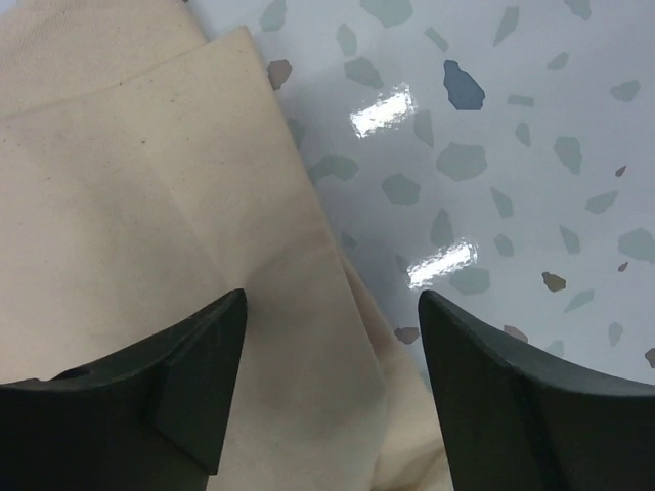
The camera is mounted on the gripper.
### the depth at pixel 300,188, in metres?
Roughly 0.155 metres.

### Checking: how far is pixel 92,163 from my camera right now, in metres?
Roughly 0.152 metres.

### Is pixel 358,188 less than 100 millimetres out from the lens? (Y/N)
N.

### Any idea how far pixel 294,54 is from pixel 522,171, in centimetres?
Roughly 10.2 centimetres.

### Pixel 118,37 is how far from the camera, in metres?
Roughly 0.147 metres.

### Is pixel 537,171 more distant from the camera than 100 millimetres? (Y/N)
Y.

